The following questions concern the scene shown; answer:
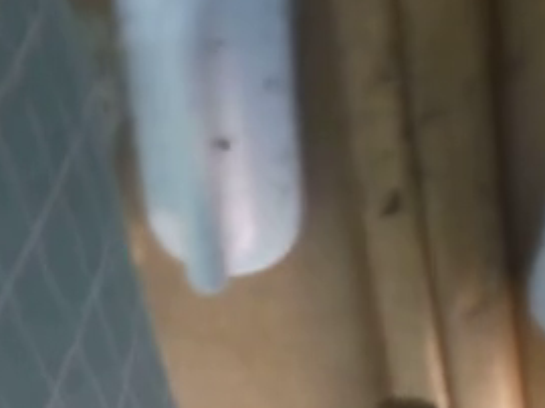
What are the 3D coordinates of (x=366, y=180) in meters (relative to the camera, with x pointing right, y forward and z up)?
(0.009, 0.122, 0.002)

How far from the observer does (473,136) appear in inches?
4.59

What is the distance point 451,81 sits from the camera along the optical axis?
11.4 cm

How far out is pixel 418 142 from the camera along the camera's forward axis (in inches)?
4.64

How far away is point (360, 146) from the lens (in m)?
0.12

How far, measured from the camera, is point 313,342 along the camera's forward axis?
13.5 centimetres

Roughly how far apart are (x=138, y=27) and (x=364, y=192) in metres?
0.03

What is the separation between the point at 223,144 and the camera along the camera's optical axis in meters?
0.12

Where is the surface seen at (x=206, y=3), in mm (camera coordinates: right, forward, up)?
(-6, 112, 18)

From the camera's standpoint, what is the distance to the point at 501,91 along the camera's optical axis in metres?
0.11

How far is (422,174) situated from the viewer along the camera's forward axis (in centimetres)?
12.0

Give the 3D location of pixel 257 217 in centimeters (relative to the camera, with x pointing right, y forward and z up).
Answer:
(-0.2, 12.4, -0.1)

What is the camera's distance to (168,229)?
12.6cm

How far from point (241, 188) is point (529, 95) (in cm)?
2.9
